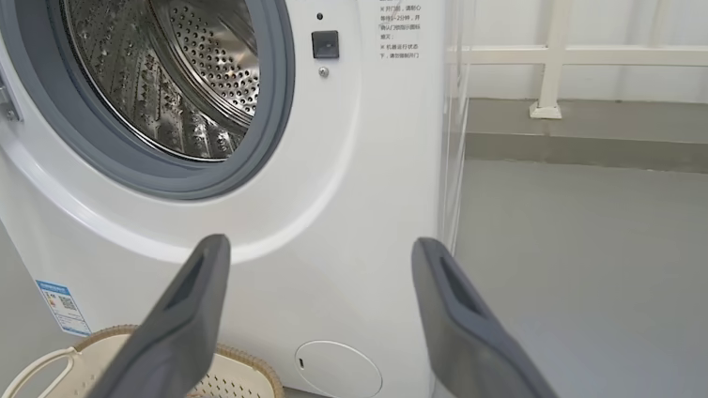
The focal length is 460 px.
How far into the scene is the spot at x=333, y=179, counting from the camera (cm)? 40.5 centimeters.
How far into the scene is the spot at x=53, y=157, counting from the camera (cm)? 49.1 centimeters.
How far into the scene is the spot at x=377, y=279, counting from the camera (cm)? 44.1 centimeters.
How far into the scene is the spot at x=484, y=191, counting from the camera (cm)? 102.5 centimeters.
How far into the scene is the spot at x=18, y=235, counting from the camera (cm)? 58.0 centimeters.
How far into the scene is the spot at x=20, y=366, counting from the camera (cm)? 64.7 centimeters.
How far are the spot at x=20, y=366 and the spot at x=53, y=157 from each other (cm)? 37.1 centimeters.
